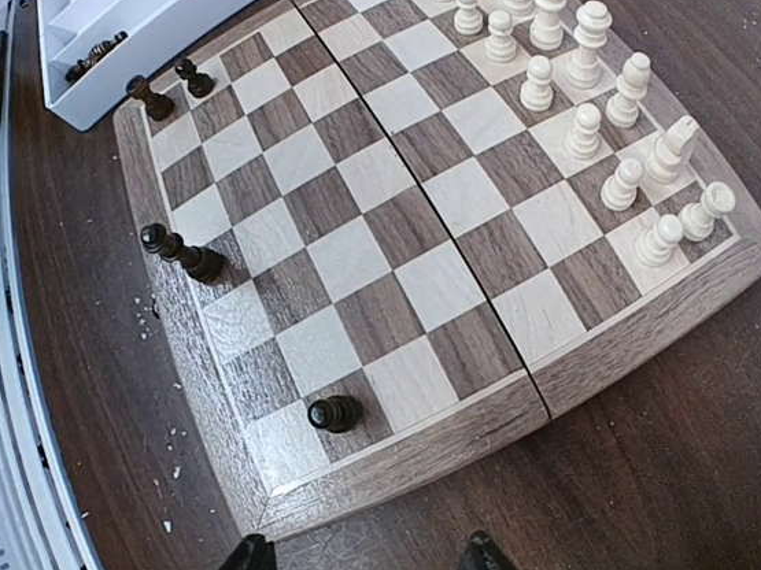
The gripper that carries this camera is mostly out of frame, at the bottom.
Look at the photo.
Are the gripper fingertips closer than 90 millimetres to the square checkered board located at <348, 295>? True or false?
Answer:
False.
